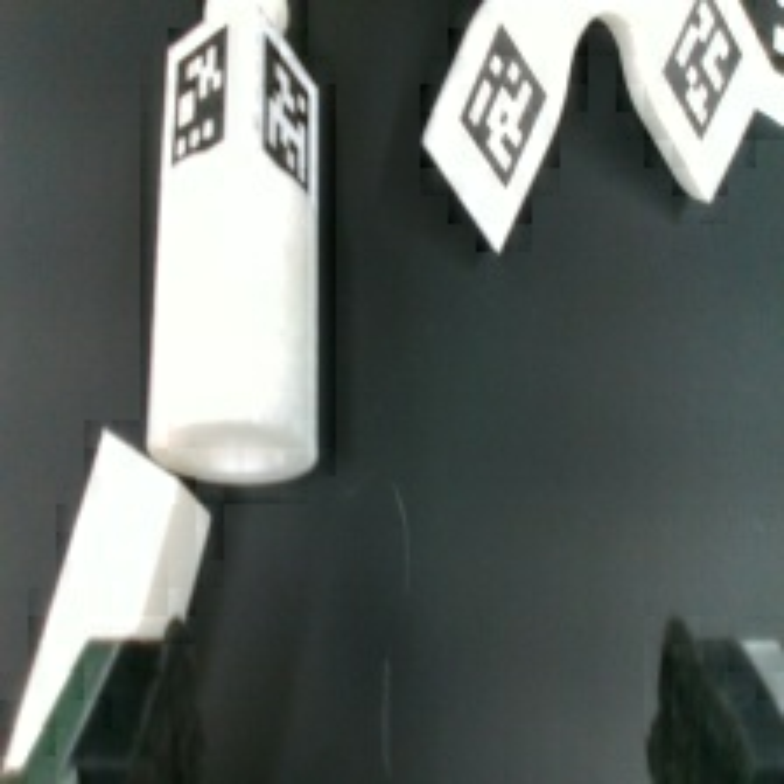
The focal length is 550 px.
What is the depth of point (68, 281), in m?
0.172
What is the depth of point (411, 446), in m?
0.169
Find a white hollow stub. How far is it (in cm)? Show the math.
Pixel: (236, 316)
Opposite edges: (159, 243), (316, 243)
Size in pixels = 316 - 159 = 157 px
Real size ≈ 4.0 cm
Distance from the camera = focal length · real size / size in pixels = 550 · 4.0 / 157 = 14.0 cm
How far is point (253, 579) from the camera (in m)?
0.160
